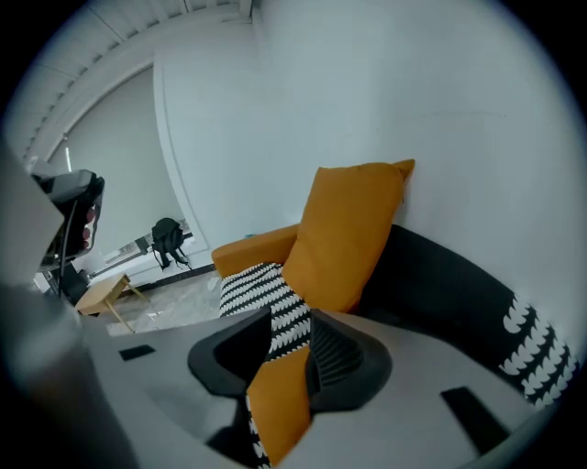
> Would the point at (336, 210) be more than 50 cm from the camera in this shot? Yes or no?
no
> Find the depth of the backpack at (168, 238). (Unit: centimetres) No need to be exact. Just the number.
111
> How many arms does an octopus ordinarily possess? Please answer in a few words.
Eight arms
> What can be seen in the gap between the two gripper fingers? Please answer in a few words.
Striped and orange fabric
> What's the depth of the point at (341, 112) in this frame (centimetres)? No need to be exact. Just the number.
39
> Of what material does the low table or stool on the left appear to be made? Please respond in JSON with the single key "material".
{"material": "wood"}
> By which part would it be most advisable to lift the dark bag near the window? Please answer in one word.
Strap
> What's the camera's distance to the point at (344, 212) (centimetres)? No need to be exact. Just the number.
36
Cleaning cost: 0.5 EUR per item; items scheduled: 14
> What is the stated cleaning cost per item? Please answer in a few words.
0.5 EUR
